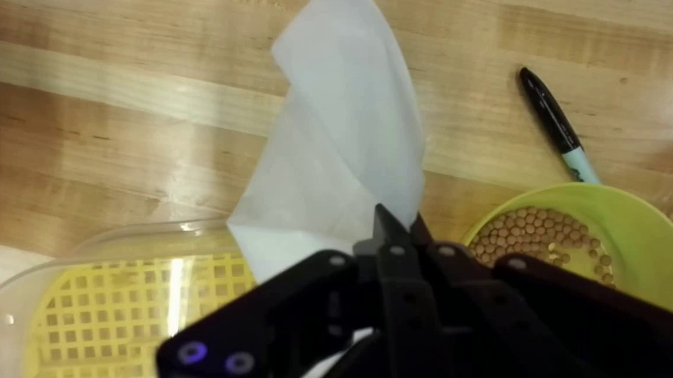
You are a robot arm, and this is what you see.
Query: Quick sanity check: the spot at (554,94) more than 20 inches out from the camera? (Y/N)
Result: N
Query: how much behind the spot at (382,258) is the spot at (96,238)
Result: Around 6 inches, I think.
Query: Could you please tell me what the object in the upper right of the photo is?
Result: It is a marker pen with a black cap.
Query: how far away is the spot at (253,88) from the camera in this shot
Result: The depth is 10 inches.
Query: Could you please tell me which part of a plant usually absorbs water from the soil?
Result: The roots usually absorb water from the soil.
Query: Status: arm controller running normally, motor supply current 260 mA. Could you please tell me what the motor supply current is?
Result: The motor supply current is 260 mA.
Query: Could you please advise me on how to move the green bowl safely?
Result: Keep it upright to avoid spills.
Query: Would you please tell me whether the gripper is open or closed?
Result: The gripper looks closed, with its fingertips together.
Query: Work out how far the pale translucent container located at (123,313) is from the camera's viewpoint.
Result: It's roughly 10 inches from the lens.
